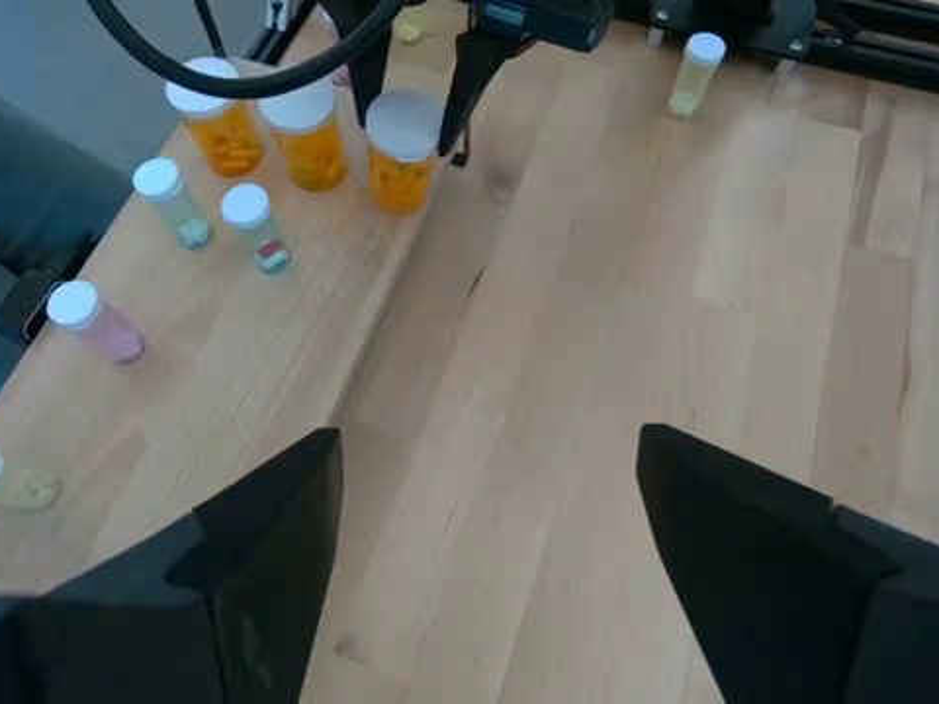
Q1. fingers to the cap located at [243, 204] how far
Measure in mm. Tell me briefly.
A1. The gap is 292 millimetres.

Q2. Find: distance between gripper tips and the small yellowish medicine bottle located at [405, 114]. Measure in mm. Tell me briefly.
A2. It's 295 millimetres.

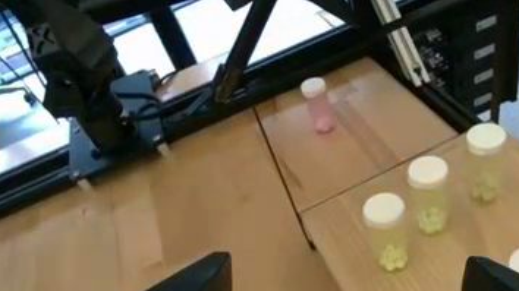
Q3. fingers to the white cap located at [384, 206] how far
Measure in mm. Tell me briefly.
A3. The gap is 210 millimetres.

